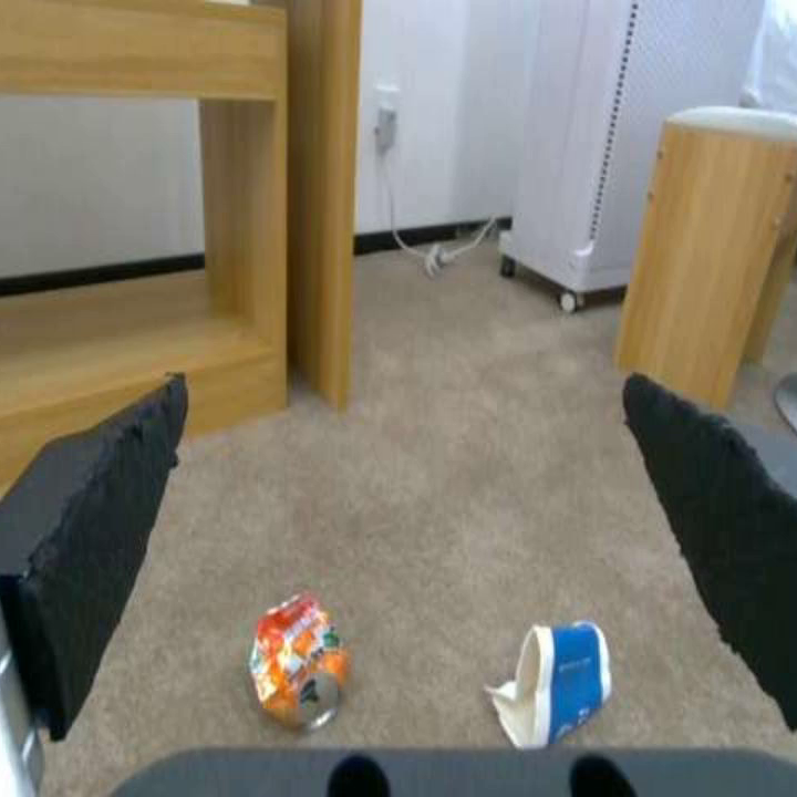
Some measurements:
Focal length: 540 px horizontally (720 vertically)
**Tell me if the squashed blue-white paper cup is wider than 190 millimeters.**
no

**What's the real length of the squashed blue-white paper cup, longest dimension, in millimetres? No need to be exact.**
130 millimeters, roughly.

